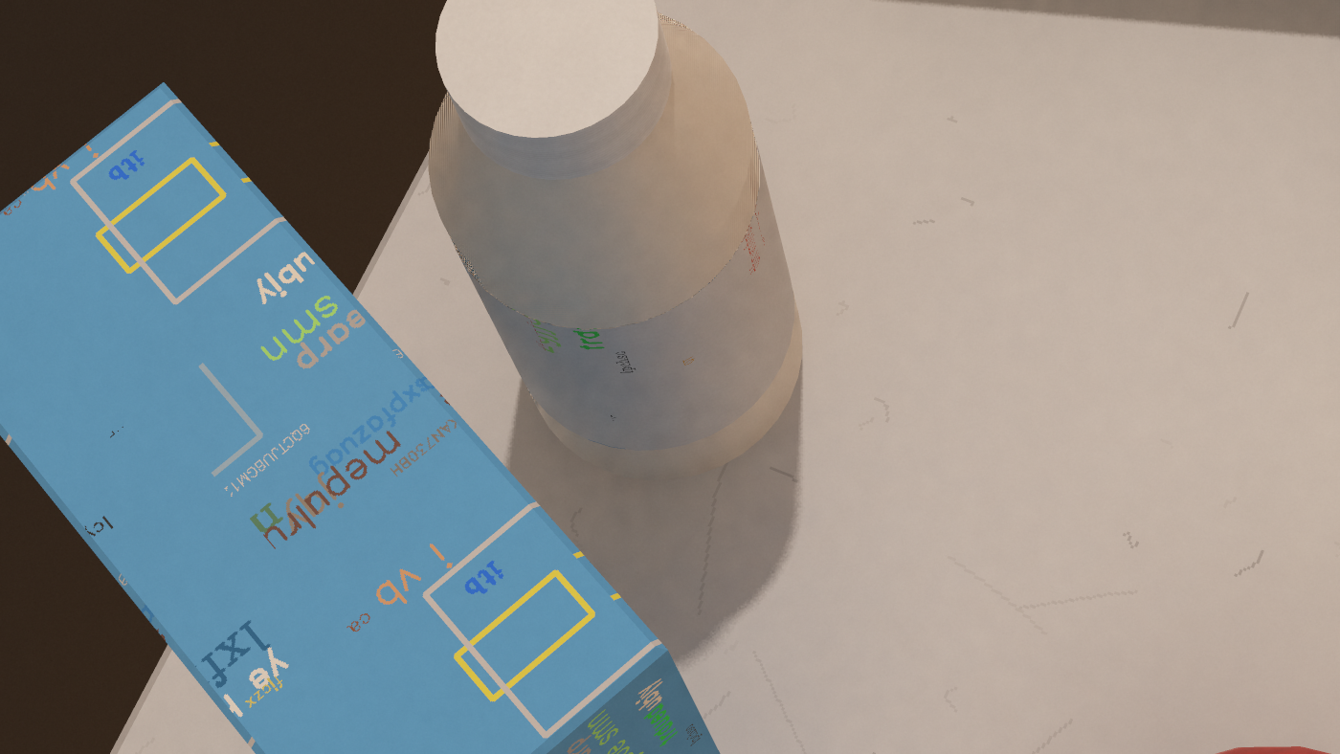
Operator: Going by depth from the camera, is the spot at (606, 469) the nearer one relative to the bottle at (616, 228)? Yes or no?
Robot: no
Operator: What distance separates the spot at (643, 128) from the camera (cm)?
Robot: roughly 38.5 cm
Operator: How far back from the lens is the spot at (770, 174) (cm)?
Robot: roughly 49.4 cm
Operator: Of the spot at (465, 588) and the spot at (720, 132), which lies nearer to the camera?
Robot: the spot at (465, 588)
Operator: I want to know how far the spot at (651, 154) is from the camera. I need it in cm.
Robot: roughly 39.2 cm
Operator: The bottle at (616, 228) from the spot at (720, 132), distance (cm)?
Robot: roughly 2.1 cm
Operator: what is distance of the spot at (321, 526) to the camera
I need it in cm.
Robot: roughly 28.7 cm
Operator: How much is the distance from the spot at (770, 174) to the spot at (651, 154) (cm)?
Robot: roughly 10.4 cm
